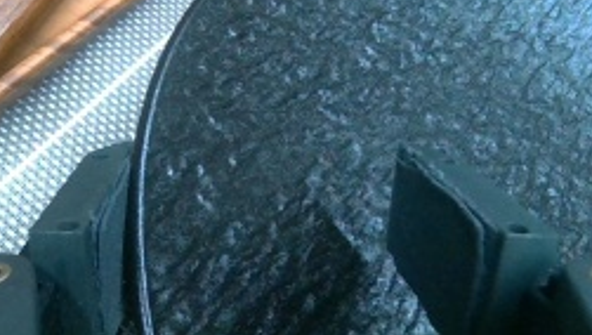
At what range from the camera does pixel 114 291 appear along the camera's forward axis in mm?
74

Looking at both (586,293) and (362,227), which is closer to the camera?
(586,293)

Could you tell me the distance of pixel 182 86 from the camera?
99mm

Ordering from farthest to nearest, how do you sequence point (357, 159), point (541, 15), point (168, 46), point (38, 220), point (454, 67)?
point (541, 15)
point (454, 67)
point (357, 159)
point (168, 46)
point (38, 220)

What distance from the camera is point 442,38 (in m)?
0.156

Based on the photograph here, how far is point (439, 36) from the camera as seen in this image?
6.13 inches

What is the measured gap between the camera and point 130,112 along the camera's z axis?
0.116m

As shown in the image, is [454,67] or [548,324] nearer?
[548,324]

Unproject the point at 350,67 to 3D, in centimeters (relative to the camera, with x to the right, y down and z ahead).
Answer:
(1.3, -2.6, 13.4)

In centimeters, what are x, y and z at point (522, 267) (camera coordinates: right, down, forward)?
(3.0, 1.3, 7.3)

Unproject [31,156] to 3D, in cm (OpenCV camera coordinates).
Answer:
(-5.5, -0.2, 10.0)

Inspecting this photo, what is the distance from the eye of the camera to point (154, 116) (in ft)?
0.299

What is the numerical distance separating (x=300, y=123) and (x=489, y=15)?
85 millimetres

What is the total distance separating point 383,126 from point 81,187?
81 millimetres

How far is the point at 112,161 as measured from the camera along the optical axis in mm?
84

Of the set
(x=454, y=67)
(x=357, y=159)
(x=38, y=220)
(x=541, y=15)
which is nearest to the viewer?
(x=38, y=220)

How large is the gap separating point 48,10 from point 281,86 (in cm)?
5.8

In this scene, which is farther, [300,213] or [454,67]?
[454,67]

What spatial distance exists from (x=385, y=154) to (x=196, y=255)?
61mm

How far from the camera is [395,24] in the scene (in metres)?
0.148

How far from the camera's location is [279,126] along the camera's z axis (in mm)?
114

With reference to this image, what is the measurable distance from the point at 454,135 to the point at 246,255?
2.99 inches

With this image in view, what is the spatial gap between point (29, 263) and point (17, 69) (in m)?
0.048
